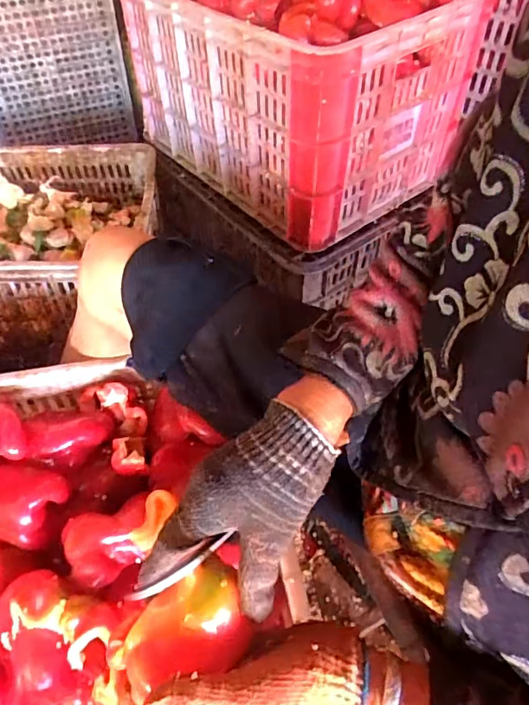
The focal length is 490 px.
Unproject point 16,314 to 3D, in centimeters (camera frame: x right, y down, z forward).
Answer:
(-40.4, -6.3, 78.0)

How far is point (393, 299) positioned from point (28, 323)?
2.121 feet

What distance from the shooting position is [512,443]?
245 mm

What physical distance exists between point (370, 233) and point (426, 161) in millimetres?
153

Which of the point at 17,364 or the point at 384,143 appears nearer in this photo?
the point at 384,143

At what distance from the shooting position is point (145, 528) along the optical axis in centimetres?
36.2

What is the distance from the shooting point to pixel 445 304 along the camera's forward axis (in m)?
0.312

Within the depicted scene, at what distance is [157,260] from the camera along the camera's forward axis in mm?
484

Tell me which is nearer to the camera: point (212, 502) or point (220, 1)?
point (212, 502)

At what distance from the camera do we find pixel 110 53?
112.1cm

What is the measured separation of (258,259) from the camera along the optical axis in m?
0.783

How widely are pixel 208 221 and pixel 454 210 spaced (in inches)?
23.81

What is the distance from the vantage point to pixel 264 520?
309mm

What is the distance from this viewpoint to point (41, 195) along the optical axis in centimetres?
93.7

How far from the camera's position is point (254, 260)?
0.789 metres

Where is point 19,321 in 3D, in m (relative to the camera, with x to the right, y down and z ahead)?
(-0.402, -0.052, 0.788)

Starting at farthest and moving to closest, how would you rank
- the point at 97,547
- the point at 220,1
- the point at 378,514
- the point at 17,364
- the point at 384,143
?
1. the point at 17,364
2. the point at 384,143
3. the point at 220,1
4. the point at 97,547
5. the point at 378,514

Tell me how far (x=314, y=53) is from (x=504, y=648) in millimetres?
544

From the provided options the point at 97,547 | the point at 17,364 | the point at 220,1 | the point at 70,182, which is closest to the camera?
the point at 97,547

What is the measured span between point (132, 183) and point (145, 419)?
23.39 inches

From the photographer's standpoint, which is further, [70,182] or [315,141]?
[70,182]

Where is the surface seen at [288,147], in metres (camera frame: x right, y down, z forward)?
(0.032, -0.271, 0.630)

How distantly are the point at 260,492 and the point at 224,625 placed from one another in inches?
3.26
